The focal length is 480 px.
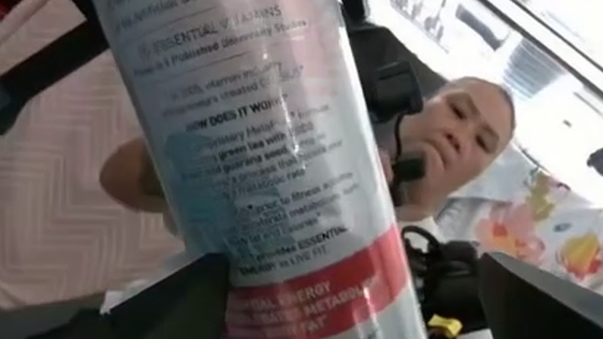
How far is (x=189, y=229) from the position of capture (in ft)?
0.382

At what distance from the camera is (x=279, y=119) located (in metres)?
0.108

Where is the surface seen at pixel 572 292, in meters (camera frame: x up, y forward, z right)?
(-0.021, 0.080, 0.047)

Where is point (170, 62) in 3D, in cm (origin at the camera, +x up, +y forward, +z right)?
(2.4, 10.8, -2.9)

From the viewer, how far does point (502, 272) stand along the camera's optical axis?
0.310ft

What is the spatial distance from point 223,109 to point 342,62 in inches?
1.28

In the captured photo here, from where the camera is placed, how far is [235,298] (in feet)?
0.374

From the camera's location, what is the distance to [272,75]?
0.107 metres

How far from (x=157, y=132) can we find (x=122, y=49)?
21mm

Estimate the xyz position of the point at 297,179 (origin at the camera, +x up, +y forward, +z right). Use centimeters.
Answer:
(-0.2, 10.9, -0.1)

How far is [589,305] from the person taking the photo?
7.5 cm

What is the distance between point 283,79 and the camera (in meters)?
0.108

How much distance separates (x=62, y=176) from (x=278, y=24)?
0.702 m

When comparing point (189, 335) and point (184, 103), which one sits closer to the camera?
point (189, 335)

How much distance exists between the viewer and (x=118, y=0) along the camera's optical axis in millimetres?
109

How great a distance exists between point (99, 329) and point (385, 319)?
0.234ft

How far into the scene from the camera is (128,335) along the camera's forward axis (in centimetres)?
6.6

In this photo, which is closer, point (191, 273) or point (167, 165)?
point (191, 273)

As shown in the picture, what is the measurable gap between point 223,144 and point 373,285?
49 millimetres
